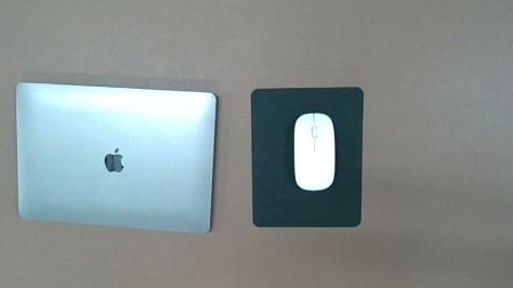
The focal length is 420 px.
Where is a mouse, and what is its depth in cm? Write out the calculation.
Location: (315, 132)
Endpoints: (314, 113), (314, 191)
Size in pixels = 191 - 113 = 78 px
Real size ≈ 11.2 cm
Depth = focal length × real size / size in pixels = 420 × 11.2 / 78 = 60.3 cm
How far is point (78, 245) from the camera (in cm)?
66.8
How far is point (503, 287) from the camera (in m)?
0.64
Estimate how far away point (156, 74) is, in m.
0.62
